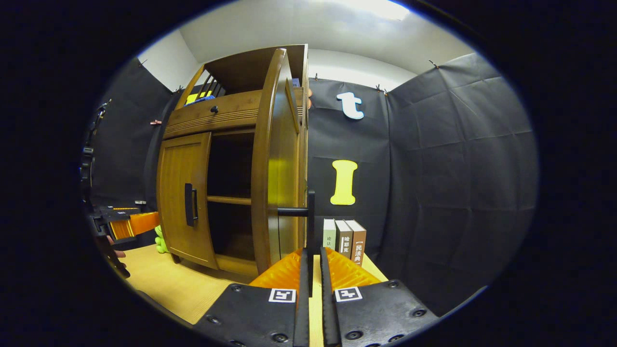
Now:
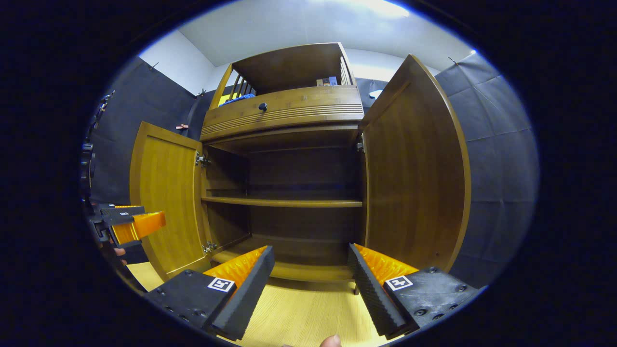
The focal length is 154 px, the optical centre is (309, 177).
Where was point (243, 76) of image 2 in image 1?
[213, 76]
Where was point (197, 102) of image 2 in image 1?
[172, 99]
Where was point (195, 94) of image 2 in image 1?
[173, 91]
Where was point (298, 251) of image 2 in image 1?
[249, 248]
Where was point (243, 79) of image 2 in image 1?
[213, 79]
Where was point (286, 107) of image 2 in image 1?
[234, 110]
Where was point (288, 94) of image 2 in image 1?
[238, 97]
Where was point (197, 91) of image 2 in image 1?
[175, 87]
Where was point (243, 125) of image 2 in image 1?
[197, 126]
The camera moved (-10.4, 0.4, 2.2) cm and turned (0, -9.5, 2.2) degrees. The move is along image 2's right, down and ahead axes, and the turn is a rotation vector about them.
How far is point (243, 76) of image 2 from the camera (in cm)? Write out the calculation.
Match in image 1: (213, 76)
Lens distortion: too large to triangulate
Depth by eye ≈ 63.7 cm
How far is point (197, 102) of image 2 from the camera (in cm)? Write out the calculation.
Match in image 1: (172, 99)
Lens distortion: too large to triangulate
Depth by eye ≈ 88.3 cm
